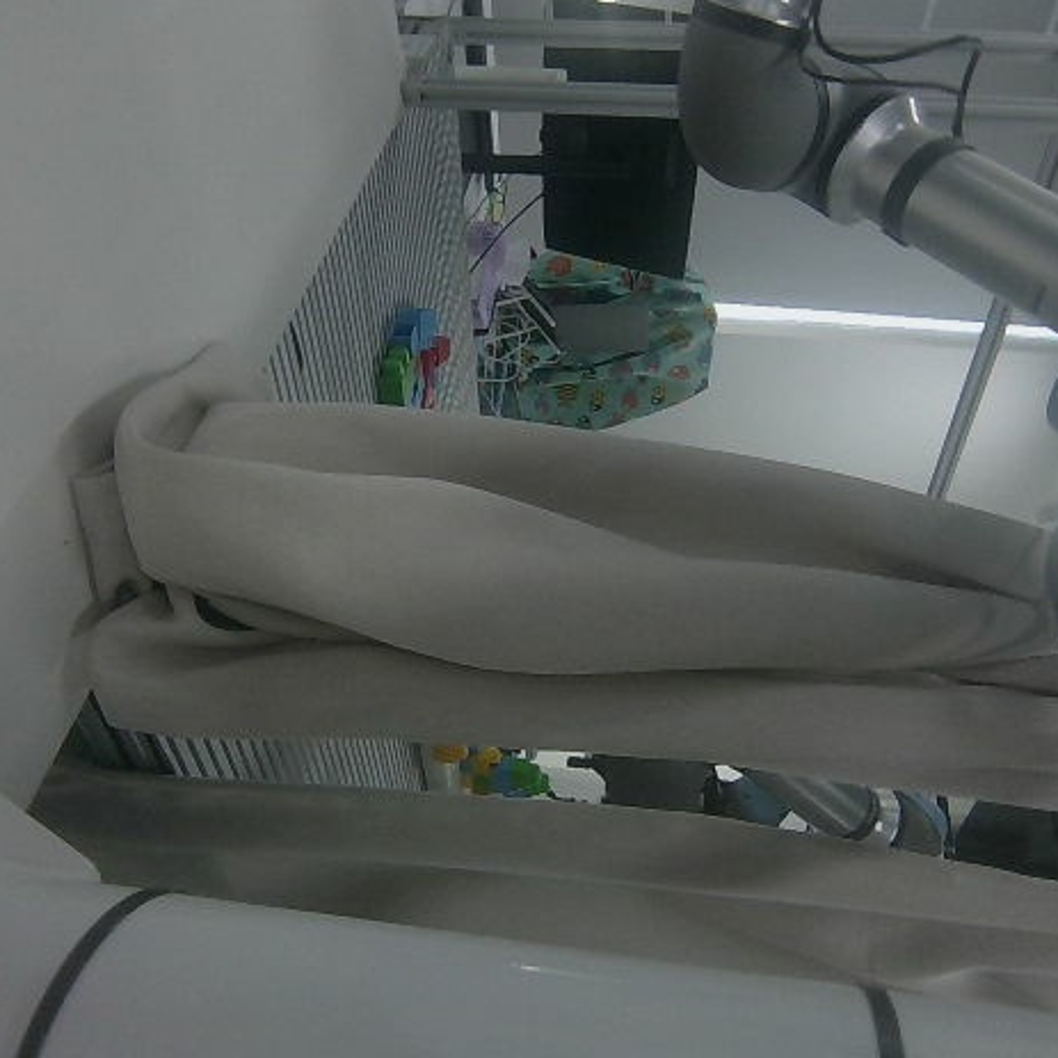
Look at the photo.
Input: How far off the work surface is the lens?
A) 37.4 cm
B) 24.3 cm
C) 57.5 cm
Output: A
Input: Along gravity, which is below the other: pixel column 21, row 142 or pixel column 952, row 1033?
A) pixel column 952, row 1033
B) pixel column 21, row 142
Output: B
